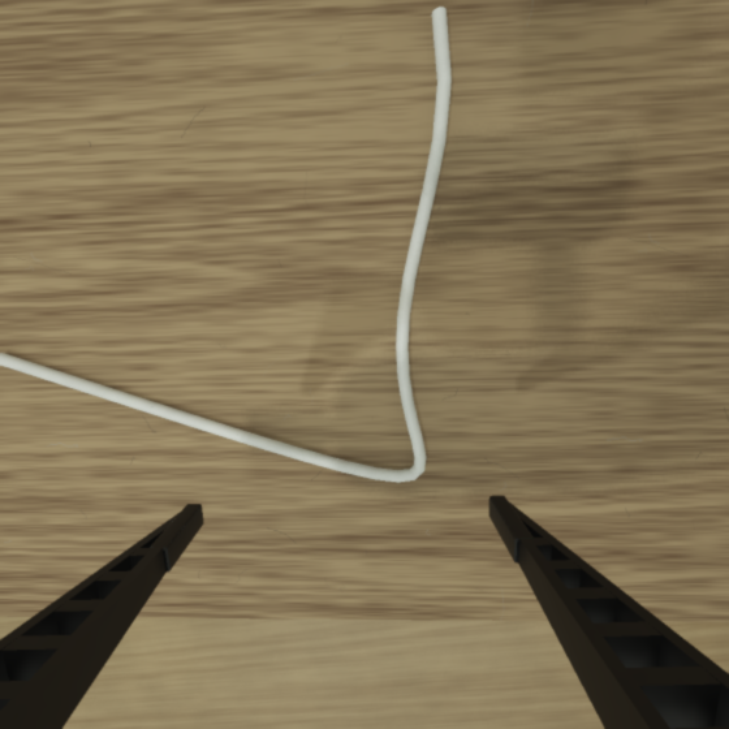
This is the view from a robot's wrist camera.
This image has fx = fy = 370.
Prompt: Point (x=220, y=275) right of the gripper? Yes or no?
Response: no

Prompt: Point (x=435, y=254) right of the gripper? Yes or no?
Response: yes

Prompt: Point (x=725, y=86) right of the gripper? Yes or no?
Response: yes

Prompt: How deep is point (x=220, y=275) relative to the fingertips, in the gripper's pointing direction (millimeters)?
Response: Point (x=220, y=275) is 81 mm ahead.

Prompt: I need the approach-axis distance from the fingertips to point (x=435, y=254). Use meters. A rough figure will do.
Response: 0.08 m from the fingertips.

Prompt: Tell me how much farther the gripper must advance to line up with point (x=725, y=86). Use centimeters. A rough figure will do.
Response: About 7 cm along the axis.

